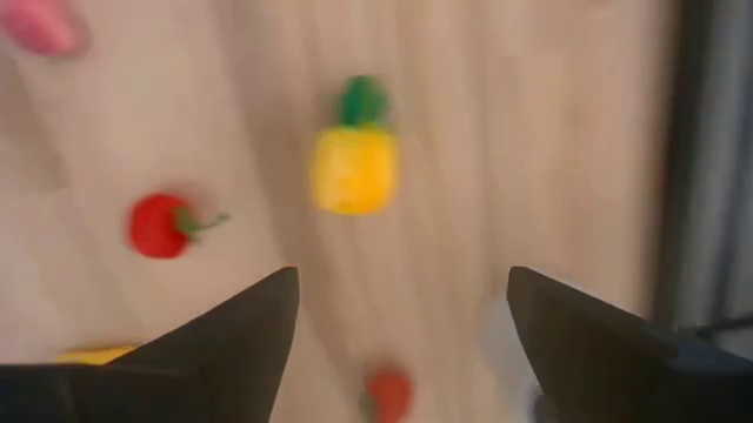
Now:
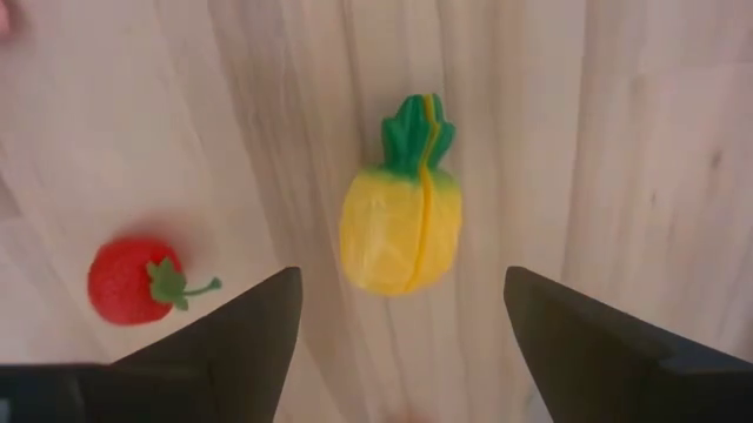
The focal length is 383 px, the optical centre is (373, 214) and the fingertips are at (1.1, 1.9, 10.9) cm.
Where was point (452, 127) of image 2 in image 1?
[384, 95]
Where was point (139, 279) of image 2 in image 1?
[166, 222]
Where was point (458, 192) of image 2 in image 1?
[394, 139]
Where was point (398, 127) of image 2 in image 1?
[348, 99]
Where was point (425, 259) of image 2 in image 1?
[374, 179]
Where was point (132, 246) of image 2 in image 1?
[159, 200]
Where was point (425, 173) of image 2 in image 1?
[368, 122]
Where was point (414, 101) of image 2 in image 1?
[358, 81]
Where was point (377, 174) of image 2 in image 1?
[336, 126]
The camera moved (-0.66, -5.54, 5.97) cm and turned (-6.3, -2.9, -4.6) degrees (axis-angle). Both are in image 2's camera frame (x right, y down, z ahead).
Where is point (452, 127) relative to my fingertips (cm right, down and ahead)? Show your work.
Match in image 1: (384, 95)
Lens distortion: small
Without the rotation = (384, 95) rotated by (6.3, 2.9, 4.6) degrees = (416, 49)
Parallax in y = 49 - 127 = -78 px
Pixels from centre = 49 - 214 = -165 px
Depth = (focal length * move down - pixels from centre * move ahead) / parallax = (383 * (-5.54) - (-165) * 5.97) / (-78) = (-2121.82 - (-985.05)) / (-78) = -1136.77 / (-78) = 14.6 cm
Right of the camera = (x - centre x) * depth / focal length = (452 - 373) * 14.6 / 383 = 3.0 cm
Down from the camera = (y - centre y) * depth / focal length = (127 - 214) * 14.6 / 383 = -3.3 cm
Offset = (right, down, depth) - fingertips = (3.0, -3.3, 14.6) - (1.1, 1.9, 10.9) = (1.9, -5.2, 3.7) cm
Would the fingertips close on that exact spot? no
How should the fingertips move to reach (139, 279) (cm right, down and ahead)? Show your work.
Match in image 1: (166, 222)
Lens distortion: small
Without the rotation = (166, 222) rotated by (6.3, 2.9, 4.6) degrees = (191, 165)
Parallax in y = 165 - 279 = -114 px
Pixels from centre = 165 - 214 = -49 px
Depth = (focal length * move down - pixels from centre * move ahead) / parallax = (383 * (-5.54) - (-49) * 5.97) / (-114) = (-2121.82 - (-292.53)) / (-114) = -1829.29 / (-114) = 16.0 cm
Right of the camera = (x - centre x) * depth / focal length = (139 - 373) * 16.0 / 383 = -9.8 cm
Down from the camera = (y - centre y) * depth / focal length = (279 - 214) * 16.0 / 383 = 2.7 cm
Offset = (right, down, depth) - fingertips = (-9.8, 2.7, 16.0) - (1.1, 1.9, 10.9) = (-10.9, 0.8, 5.1) cm
Would the fingertips close on that exact spot? no
